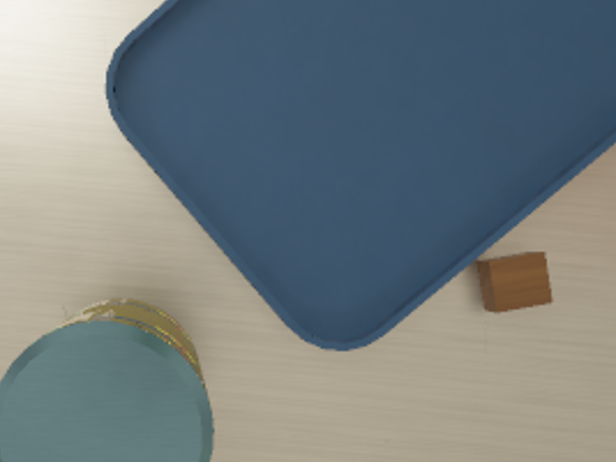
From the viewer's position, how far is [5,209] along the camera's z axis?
1.005ft

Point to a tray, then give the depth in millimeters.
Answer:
(432,35), 345 millimeters

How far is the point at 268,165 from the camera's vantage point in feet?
1.08

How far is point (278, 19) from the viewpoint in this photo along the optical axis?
331mm

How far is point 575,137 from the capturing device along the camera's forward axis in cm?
35.7

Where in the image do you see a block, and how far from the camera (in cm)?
(515, 282), 34.0 cm

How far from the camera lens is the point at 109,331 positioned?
0.690 feet

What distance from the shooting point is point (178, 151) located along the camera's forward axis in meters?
0.32

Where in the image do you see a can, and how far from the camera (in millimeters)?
(104, 423), 208 millimeters
